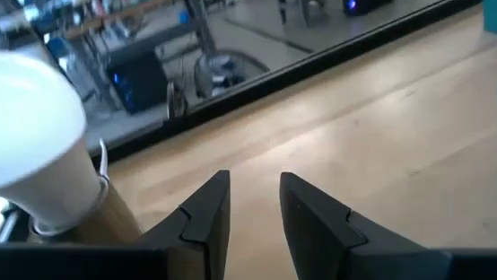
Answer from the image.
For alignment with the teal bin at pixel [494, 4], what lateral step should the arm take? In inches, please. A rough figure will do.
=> The left/right displacement of the teal bin at pixel [494, 4] relative to the tool tip is 10 inches to the right.
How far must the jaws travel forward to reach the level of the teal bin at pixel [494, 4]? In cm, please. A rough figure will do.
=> The fingertips would draw even with the teal bin at pixel [494, 4] after a forward move of 22 centimetres.
